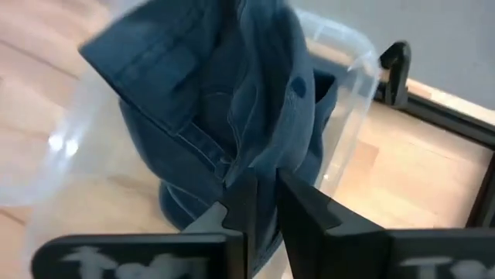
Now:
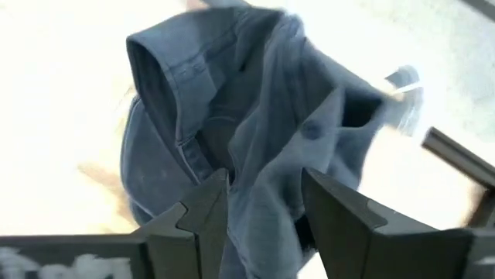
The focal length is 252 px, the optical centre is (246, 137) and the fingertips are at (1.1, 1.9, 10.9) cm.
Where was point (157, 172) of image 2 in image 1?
[173, 158]
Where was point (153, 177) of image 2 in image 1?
[172, 162]
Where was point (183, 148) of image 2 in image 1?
[182, 134]
